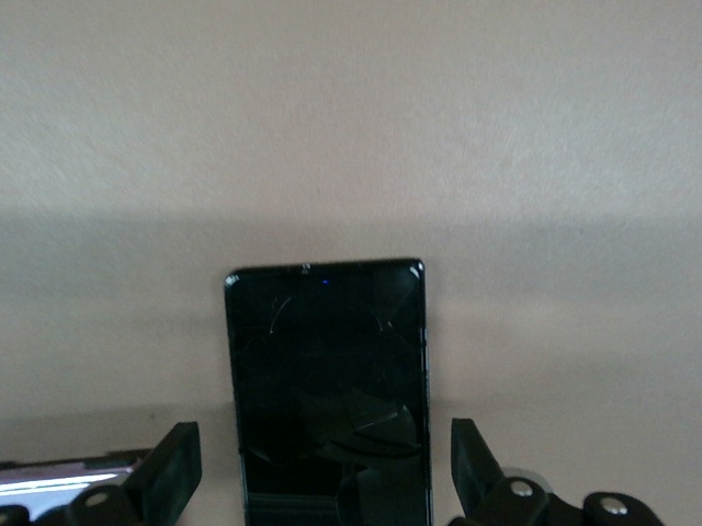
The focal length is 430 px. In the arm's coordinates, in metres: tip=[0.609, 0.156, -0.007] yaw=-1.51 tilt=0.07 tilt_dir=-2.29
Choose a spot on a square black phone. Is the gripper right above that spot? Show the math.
Square black phone: pixel (330, 369)
Where the gripper would land: (327, 428)
Gap right in the picture ≈ 0.003 m
Gap up in the picture ≈ 0.027 m
Picture right, in the arm's axes = (cos(yaw), sin(yaw)) = (cos(-1.51), sin(-1.51)) = (0.061, -0.998)
Picture up, in the arm's axes = (-sin(yaw), cos(yaw)) = (0.998, 0.061)
Move = gap right × picture right + gap up × picture up = 0.003 × (0.061, -0.998) + 0.027 × (0.998, 0.061) = (0.027, -0.001) m
Goal = tip + move = (0.609, 0.156) + (0.027, -0.001) = (0.636, 0.155) m
Length of the move = √(0.027² + (-0.001)²) = 0.027 m
Lined up (within 0.02 m)? 0.027 ≥ 0.02, so no
